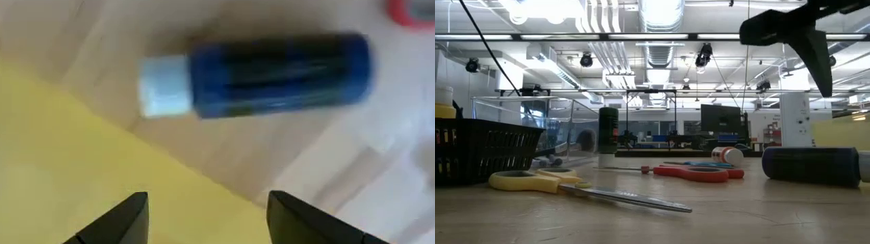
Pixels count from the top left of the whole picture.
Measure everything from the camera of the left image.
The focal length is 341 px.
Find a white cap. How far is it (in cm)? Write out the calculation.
Location: (165, 86)
Opposite edges: (163, 57), (167, 115)
Size in the image = sqrt((167 - 163)**2 + (115 - 57)**2) = 58 px
Real size ~ 2.5 cm
Depth = focal length * real size / size in the image = 341 * 2.5 / 58 = 14.7 cm
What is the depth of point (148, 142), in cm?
19.0
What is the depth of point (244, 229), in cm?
23.0
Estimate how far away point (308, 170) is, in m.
0.208
